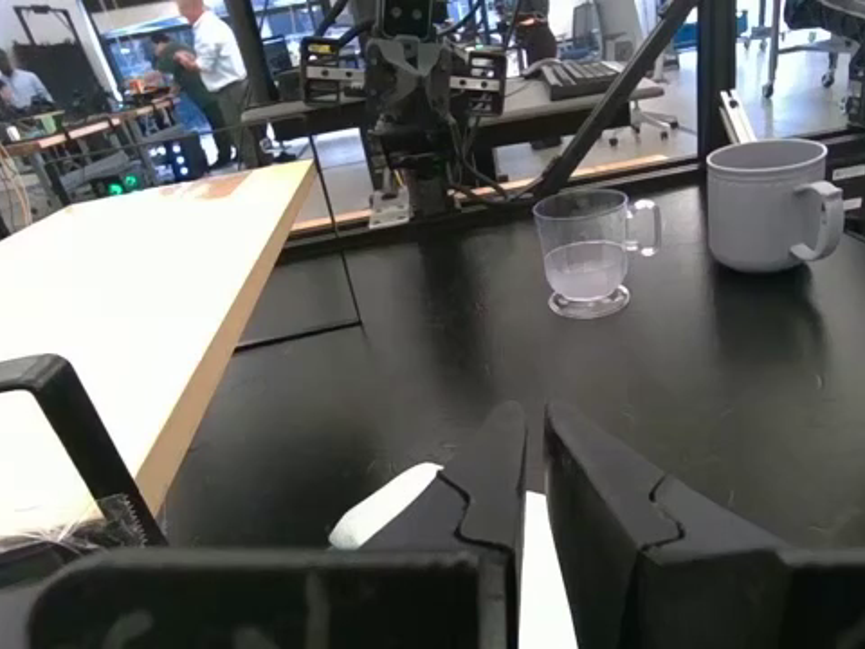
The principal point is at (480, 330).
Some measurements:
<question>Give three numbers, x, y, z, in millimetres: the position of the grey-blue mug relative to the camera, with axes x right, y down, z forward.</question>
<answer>(219, -94, 433)</answer>
